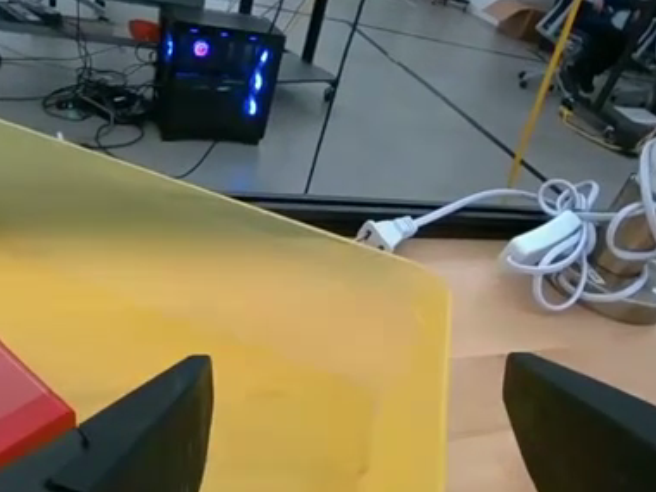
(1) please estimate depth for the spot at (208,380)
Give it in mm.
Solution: 98 millimetres.
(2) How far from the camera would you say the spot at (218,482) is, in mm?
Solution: 201 millimetres.
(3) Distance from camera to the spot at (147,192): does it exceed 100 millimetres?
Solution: Yes.
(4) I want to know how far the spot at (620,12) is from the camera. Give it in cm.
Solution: 414.1 centimetres.
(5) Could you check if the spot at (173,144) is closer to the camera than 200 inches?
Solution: Yes.
